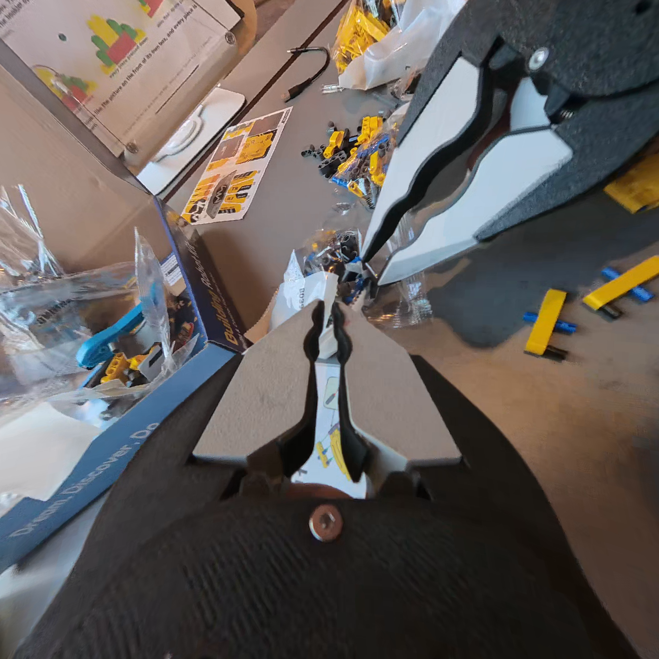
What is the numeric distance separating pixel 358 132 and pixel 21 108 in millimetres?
326

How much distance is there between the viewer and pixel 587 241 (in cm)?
16.4

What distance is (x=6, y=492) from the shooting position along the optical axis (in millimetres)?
143

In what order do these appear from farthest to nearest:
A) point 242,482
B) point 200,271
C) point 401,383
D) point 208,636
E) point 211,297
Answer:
point 200,271 > point 211,297 > point 401,383 > point 242,482 > point 208,636

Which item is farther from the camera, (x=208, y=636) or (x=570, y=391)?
(x=570, y=391)

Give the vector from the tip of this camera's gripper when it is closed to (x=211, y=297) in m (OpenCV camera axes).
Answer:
(-0.096, -0.012, 0.074)

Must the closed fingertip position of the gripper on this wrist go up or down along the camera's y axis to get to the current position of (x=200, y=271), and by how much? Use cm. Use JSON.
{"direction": "up", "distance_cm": 3.7}

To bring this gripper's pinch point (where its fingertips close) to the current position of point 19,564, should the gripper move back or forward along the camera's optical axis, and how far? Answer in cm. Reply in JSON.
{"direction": "forward", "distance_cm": 10.2}

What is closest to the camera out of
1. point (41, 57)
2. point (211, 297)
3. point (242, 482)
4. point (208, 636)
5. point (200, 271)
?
point (208, 636)

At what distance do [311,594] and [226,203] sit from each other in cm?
38.7

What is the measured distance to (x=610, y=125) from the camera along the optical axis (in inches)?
3.59

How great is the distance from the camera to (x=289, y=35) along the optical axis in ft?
1.55

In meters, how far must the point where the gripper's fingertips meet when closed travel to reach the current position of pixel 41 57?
0.45

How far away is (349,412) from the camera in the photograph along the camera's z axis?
7.5 cm

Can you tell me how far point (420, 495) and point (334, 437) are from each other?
126mm

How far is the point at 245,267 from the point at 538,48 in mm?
249

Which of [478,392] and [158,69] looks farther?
[158,69]

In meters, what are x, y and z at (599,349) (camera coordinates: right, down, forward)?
(0.139, 0.010, 0.142)

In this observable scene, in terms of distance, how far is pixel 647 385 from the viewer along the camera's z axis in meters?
0.13

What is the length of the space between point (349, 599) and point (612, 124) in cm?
14.9

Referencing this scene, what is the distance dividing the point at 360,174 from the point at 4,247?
34.6 cm

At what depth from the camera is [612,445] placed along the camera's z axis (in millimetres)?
127

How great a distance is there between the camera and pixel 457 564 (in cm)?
4.5

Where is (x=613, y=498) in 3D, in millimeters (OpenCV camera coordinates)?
(124, 74, 121)

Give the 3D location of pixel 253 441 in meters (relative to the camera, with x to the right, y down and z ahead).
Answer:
(-0.019, 0.027, 0.068)

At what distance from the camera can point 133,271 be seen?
21.5 centimetres

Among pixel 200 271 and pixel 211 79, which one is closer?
pixel 200 271
